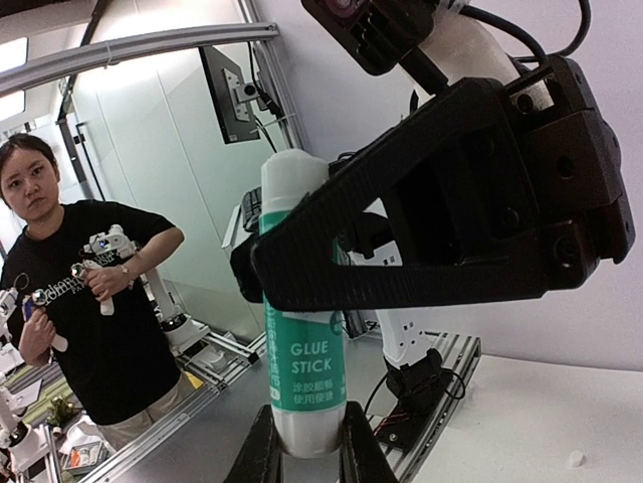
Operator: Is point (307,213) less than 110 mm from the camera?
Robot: Yes
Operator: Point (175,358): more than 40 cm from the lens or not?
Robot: Yes
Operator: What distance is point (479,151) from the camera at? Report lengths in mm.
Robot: 88 mm
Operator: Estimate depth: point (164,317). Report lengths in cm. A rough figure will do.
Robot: 101 cm
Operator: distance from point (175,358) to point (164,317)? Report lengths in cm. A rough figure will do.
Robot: 14 cm
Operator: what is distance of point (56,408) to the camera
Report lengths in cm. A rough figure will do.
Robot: 206 cm
